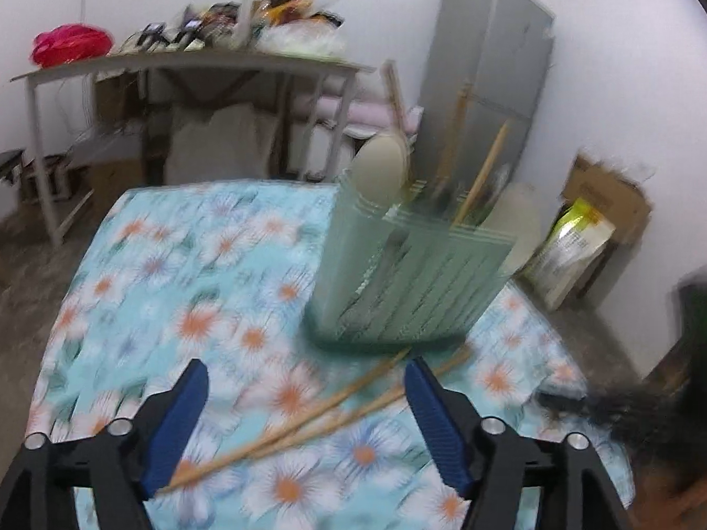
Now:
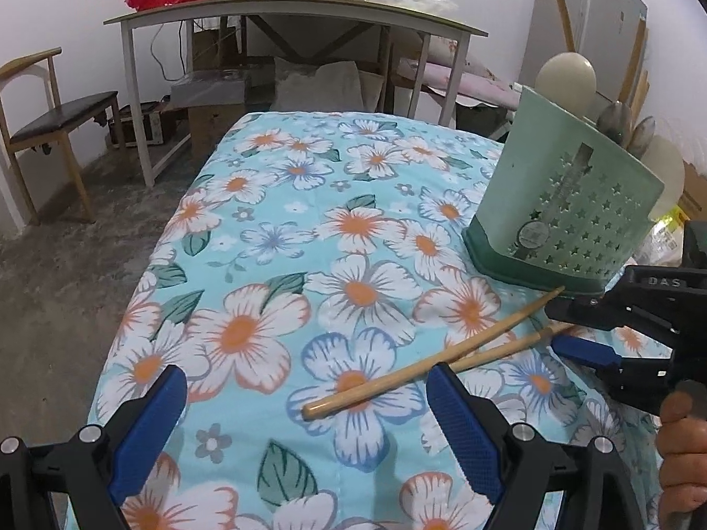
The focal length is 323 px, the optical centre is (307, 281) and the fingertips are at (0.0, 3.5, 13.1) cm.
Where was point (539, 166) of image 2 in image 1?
[348, 260]
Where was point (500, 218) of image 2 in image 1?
[325, 303]
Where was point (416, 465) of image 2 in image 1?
[240, 528]
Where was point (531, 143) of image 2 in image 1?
[339, 240]
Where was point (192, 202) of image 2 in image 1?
[68, 307]
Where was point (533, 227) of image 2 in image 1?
[353, 313]
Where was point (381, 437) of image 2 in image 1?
[208, 508]
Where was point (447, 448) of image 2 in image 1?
[266, 515]
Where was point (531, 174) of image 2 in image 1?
[342, 267]
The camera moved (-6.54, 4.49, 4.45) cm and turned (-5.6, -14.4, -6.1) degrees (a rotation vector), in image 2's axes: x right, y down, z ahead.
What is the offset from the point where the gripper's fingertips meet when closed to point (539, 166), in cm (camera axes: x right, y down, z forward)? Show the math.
Same point in image 1: (348, 260)
Lens distortion: too large to triangulate
Estimated depth ≈ 15.7 cm
Right of the camera ≈ 14.8 cm
Down from the camera ≈ -7.4 cm
From the fingertips = (right, down, depth) - fingertips = (14.8, -7.4, 15.7) - (0.0, 3.5, 13.1) = (14.8, -10.9, 2.6) cm
Between the fingers? no
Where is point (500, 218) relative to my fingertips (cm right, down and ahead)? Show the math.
Same point in image 1: (325, 303)
Lens distortion: too large to triangulate
Estimated depth ≈ 20.3 cm
Right of the camera ≈ 14.1 cm
Down from the camera ≈ -4.6 cm
From the fingertips = (right, down, depth) - fingertips = (14.1, -4.6, 20.3) - (0.0, 3.5, 13.1) = (14.1, -8.1, 7.2) cm
Between the fingers? no
